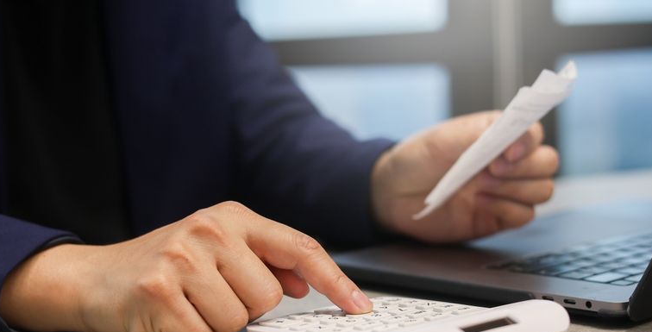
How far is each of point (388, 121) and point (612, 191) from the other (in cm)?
153

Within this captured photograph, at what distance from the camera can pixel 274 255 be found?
52 centimetres

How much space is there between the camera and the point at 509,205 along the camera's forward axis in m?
0.81

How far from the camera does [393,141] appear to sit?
914 millimetres

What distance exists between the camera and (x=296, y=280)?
0.54 m

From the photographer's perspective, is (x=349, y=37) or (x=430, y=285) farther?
(x=349, y=37)

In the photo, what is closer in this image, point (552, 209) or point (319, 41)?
point (552, 209)

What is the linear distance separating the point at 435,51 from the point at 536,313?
6.73ft

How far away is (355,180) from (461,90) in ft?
5.43

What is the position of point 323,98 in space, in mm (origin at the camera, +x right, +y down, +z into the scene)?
(-8, -234, 2573)

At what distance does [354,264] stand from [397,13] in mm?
1956

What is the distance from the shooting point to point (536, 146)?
800 mm

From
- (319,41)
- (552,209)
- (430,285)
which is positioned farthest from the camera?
(319,41)

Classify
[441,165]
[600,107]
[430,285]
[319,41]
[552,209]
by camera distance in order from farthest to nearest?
[600,107], [319,41], [552,209], [441,165], [430,285]

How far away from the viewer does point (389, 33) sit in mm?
2422

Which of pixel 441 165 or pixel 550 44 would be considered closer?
pixel 441 165

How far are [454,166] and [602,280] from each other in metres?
0.23

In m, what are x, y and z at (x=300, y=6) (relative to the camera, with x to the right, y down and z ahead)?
(-0.09, -0.54, 2.50)

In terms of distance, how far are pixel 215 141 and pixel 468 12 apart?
5.24 ft

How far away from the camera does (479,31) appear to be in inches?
94.9

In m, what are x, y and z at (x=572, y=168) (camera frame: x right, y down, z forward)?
(0.92, 0.01, 2.76)

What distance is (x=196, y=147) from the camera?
3.28 feet

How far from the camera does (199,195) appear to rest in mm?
1011
